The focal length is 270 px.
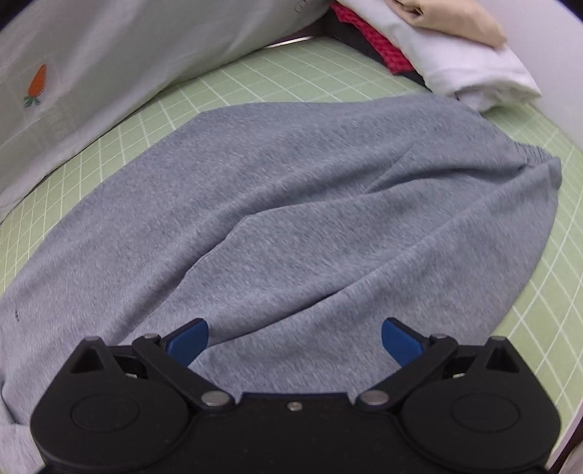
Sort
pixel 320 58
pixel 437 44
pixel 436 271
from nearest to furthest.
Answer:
pixel 436 271 < pixel 437 44 < pixel 320 58

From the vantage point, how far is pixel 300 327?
166 mm

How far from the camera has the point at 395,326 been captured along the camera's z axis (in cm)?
11.0

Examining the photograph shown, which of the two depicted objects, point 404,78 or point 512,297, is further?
point 404,78

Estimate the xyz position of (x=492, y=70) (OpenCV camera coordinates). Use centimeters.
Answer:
(25.0, -23.4, 21.9)

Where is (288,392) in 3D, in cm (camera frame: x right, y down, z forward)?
(-0.6, 8.7, 15.3)

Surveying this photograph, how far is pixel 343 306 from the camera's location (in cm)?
17.0

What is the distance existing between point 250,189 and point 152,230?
0.10 metres

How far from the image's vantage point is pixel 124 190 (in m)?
0.24

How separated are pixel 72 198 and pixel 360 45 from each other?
496 mm

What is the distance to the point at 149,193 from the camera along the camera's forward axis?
0.24m

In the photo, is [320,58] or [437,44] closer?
[437,44]

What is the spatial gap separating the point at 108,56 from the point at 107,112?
0.313ft

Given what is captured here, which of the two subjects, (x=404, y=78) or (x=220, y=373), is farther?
(x=404, y=78)

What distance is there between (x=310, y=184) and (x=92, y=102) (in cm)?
36.1

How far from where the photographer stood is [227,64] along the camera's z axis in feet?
1.21

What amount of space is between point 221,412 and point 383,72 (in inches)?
17.43

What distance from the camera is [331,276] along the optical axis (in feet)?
0.57

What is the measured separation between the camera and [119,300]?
0.602ft

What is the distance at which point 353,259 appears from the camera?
0.584 ft

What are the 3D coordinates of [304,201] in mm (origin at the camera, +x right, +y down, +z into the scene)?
(5, -38, 202)

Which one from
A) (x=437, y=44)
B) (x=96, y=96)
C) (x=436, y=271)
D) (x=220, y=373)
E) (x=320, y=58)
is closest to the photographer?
(x=220, y=373)

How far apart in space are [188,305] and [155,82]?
0.35 meters
